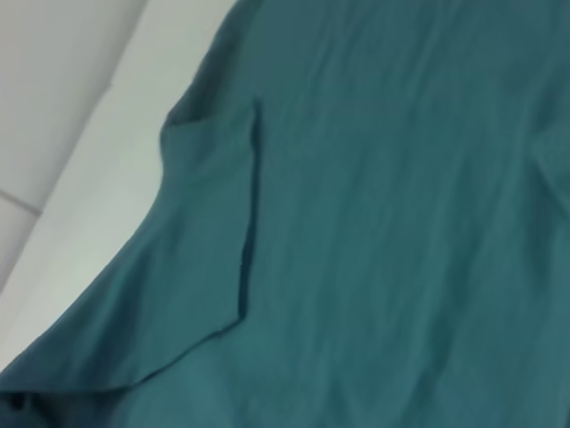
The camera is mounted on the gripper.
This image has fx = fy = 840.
1. Going by depth from the camera, is point (466, 296) the nearer one relative to point (113, 297)?
Yes.
2. Is point (272, 333) farther from the camera than point (304, 60)?
No.
3. Relative to point (344, 328), how far back does point (289, 172) sit? Use cm. Number only.
11.5
